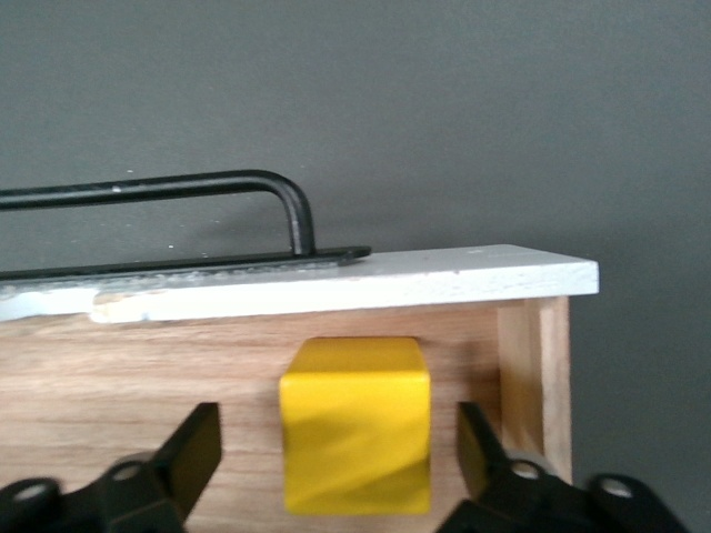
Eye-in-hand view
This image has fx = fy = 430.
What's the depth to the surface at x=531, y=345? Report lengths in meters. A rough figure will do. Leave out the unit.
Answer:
0.14
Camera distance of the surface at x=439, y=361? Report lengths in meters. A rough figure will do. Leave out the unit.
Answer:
0.18
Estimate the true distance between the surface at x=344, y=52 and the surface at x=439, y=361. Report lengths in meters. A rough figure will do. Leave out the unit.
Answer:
0.21
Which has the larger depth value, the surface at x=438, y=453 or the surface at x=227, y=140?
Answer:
surface at x=227, y=140
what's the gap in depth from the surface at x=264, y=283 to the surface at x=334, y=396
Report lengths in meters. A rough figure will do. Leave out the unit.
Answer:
0.02
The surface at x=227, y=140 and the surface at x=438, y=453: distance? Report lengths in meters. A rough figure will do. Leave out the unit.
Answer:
0.23
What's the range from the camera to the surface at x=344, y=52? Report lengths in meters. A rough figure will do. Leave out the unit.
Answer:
0.28
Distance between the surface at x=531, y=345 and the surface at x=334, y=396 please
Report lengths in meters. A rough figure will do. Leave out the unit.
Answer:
0.07
